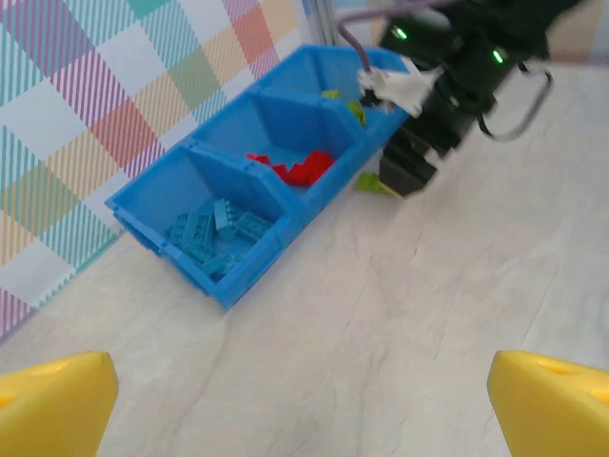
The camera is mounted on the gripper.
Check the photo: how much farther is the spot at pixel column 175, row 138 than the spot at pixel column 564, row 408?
The offset in depth of the spot at pixel column 175, row 138 relative to the spot at pixel column 564, row 408 is 65.9cm.
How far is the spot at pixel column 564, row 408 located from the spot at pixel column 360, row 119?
distance from the spot at pixel column 564, row 408 to the spot at pixel column 360, row 119 is roughly 62.2cm
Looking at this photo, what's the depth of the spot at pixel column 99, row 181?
The distance from the camera to the spot at pixel column 99, row 181 is 64.3cm.
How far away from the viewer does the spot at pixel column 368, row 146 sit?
The z-distance from the camera to the spot at pixel column 368, row 146 is 56.1cm.
